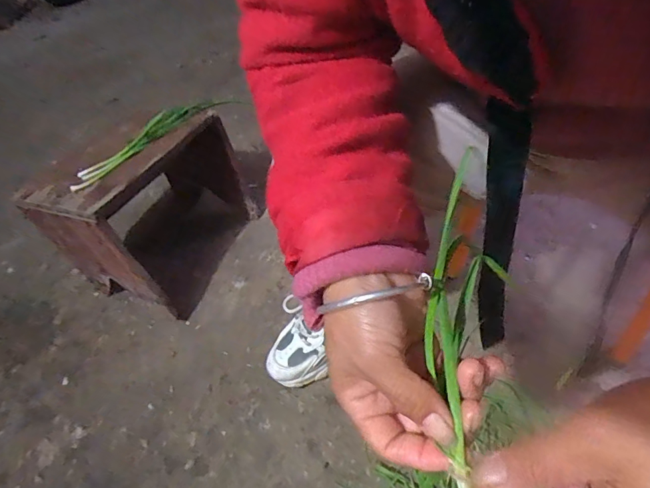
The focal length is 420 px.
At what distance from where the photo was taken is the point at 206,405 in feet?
2.12

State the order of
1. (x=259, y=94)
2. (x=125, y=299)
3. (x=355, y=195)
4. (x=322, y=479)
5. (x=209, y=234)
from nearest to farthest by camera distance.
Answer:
(x=355, y=195)
(x=259, y=94)
(x=322, y=479)
(x=125, y=299)
(x=209, y=234)

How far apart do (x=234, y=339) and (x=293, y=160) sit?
0.52 meters

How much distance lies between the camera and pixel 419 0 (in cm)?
21.0

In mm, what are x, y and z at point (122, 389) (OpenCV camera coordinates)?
(-330, 237, 678)

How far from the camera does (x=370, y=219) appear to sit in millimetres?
227

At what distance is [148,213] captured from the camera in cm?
96.6

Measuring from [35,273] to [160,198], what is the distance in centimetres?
29.7

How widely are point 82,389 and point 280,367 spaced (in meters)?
0.35

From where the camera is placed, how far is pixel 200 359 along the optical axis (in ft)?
2.29

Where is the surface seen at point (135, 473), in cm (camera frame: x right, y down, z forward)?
(-27.0, 32.6, 59.5)

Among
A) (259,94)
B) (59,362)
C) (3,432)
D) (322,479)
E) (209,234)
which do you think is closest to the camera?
(259,94)

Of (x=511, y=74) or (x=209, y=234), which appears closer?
(x=511, y=74)

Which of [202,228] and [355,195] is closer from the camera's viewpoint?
[355,195]

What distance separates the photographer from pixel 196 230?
0.93m

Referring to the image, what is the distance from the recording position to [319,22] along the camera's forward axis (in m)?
0.24

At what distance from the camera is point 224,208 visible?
36.91 inches

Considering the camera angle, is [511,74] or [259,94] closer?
[511,74]

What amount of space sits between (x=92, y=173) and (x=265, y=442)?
48.0cm

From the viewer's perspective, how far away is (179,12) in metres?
1.68

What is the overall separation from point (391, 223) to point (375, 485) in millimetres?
440

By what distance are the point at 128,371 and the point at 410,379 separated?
2.111 ft

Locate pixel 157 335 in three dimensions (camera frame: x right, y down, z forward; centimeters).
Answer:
(-29.7, 16.2, 74.0)
